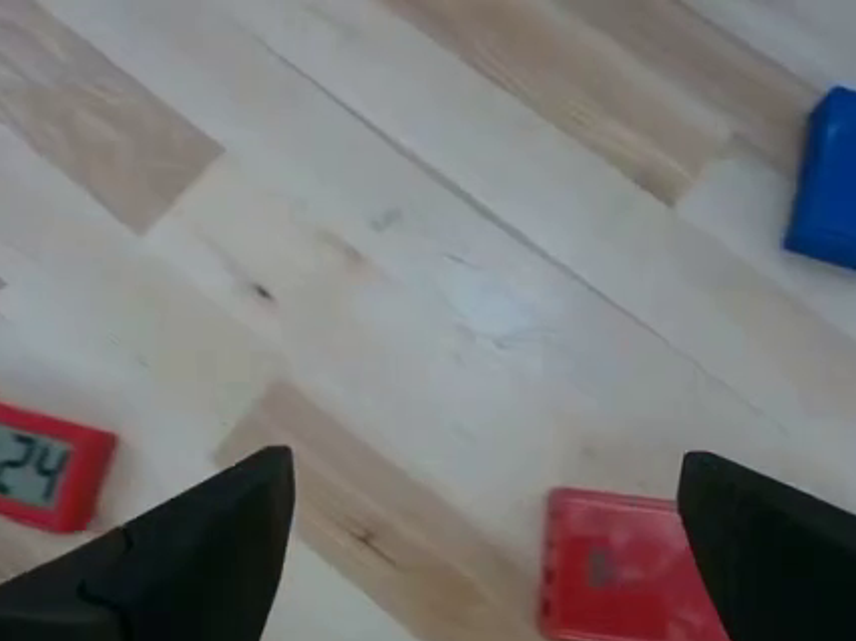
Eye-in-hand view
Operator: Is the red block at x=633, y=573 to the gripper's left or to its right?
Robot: right
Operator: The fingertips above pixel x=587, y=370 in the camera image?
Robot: no
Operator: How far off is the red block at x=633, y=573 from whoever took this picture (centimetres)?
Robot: 19.1 cm
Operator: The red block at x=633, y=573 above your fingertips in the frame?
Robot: no
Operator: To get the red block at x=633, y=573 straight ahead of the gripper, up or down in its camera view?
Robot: down
